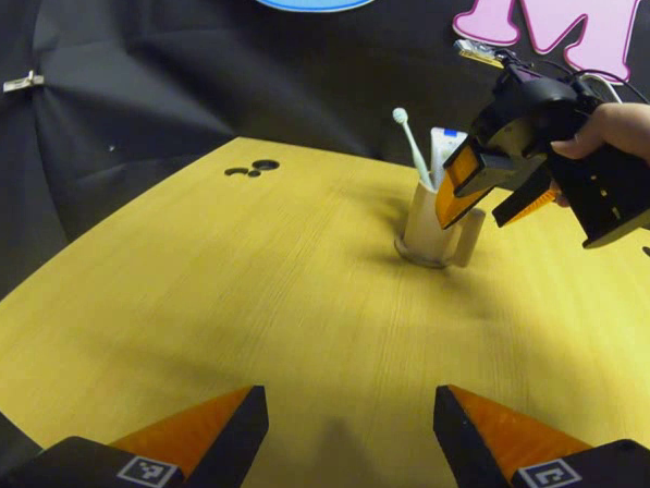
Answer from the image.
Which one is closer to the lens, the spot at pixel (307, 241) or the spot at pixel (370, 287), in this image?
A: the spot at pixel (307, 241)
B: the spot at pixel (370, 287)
B
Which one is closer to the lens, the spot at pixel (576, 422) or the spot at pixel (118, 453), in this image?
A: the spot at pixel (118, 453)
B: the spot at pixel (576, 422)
A
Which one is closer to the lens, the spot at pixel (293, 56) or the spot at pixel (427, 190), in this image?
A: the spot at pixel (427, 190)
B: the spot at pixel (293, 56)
A
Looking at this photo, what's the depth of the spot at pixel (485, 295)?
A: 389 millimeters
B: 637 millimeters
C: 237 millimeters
A
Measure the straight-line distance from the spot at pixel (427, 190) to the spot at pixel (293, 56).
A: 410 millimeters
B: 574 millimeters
A
